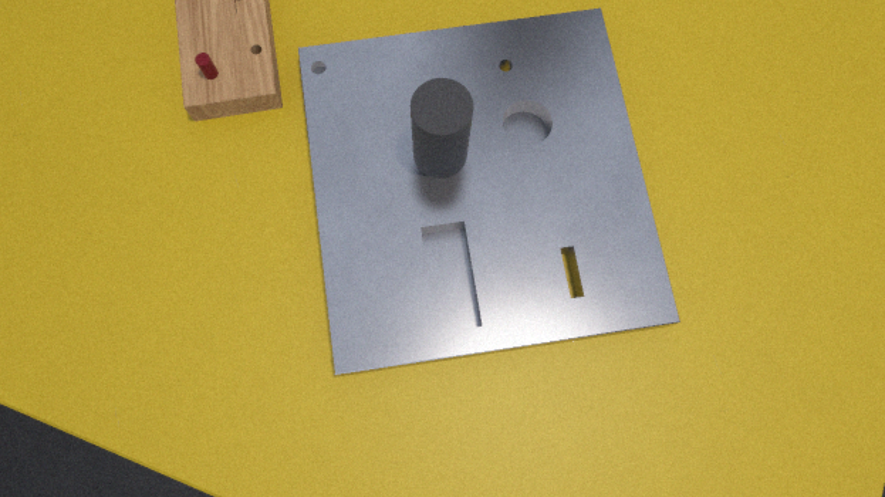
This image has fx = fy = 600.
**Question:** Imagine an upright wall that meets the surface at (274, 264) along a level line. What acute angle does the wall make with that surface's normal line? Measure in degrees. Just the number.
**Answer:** 0

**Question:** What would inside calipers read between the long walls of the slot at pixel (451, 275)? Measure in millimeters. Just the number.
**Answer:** 25

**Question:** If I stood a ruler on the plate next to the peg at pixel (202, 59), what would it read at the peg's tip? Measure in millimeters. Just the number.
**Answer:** 15

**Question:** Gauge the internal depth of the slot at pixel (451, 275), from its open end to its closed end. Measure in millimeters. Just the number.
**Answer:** 13

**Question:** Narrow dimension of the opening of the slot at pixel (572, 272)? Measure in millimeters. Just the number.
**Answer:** 8

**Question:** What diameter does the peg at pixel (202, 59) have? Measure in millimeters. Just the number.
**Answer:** 9

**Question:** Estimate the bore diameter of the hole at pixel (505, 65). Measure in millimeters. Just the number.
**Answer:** 8

